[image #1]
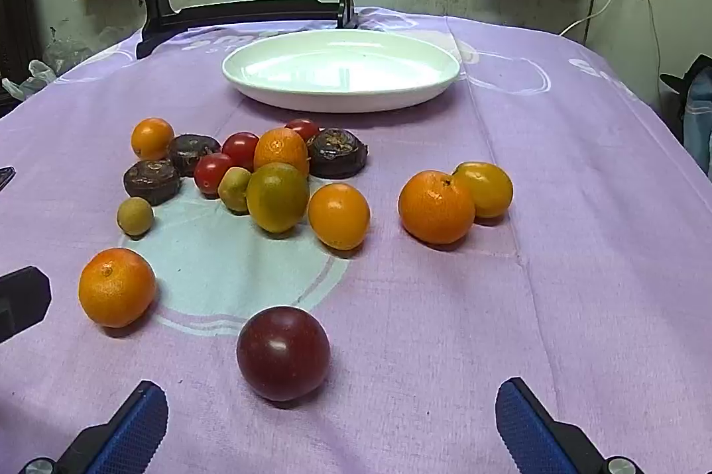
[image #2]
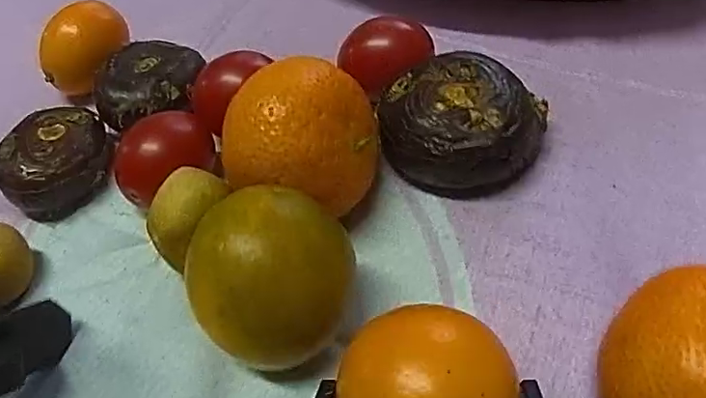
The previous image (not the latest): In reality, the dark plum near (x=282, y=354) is 0.038 m wide.
